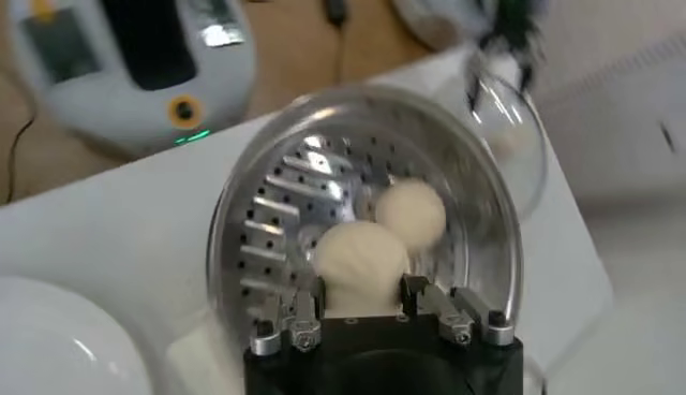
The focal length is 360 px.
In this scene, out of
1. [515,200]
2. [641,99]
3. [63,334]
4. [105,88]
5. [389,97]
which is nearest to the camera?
[389,97]

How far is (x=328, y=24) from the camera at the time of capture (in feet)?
4.810

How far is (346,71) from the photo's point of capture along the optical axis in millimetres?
1471

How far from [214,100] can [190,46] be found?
158 millimetres

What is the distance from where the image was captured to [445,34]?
5.117 feet

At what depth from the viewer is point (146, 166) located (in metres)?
0.424

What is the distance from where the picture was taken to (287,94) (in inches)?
53.12

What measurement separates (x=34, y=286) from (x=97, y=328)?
73mm

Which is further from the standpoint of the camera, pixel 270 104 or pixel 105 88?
pixel 270 104

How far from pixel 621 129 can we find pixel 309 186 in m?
0.837

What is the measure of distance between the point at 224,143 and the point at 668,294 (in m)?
0.811

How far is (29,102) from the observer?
1.039 meters

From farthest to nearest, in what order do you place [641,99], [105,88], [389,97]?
1. [105,88]
2. [641,99]
3. [389,97]

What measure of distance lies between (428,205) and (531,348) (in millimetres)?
411

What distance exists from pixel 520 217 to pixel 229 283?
0.530 meters

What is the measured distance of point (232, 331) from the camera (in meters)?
0.255

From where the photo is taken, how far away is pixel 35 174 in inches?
40.41

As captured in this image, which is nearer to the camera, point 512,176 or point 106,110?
point 512,176

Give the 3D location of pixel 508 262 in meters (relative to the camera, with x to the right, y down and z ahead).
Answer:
(0.163, 0.061, 0.358)

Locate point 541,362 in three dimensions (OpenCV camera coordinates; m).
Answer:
(0.333, 0.274, 0.602)

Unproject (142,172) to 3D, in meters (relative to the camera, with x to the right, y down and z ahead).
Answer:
(-0.244, -0.035, 0.421)

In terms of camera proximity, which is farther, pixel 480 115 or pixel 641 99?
pixel 641 99

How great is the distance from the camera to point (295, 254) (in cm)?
33.9
